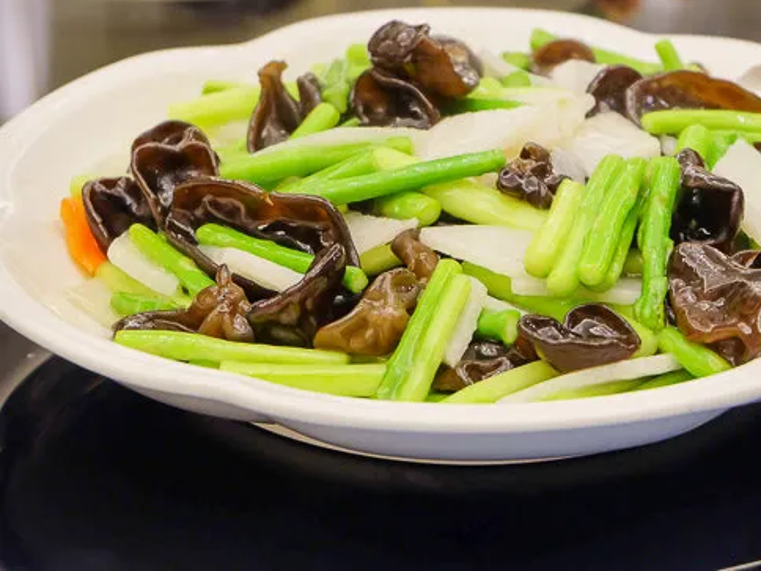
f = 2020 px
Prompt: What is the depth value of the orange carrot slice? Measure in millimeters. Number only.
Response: 579

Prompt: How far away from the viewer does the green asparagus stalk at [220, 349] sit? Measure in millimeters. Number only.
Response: 512

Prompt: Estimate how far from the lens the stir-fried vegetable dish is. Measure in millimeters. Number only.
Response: 557

